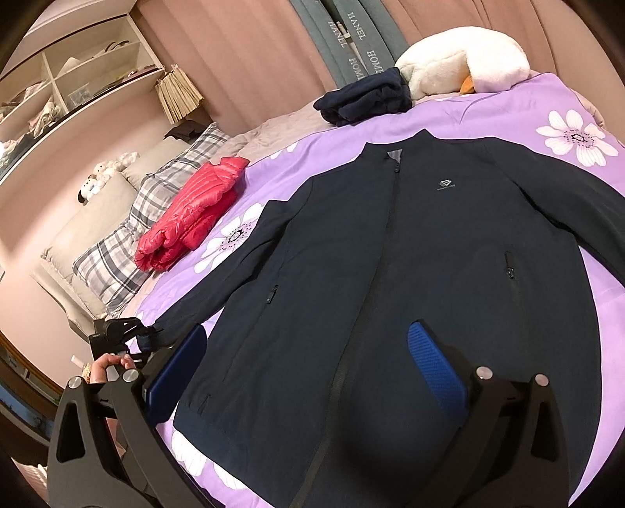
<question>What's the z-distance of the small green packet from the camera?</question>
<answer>No small green packet in view, so I can't say.</answer>
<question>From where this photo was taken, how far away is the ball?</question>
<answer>I don't see any ball in this image.</answer>
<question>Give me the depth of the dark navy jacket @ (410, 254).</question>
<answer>I'd estimate 0.287 metres.</answer>
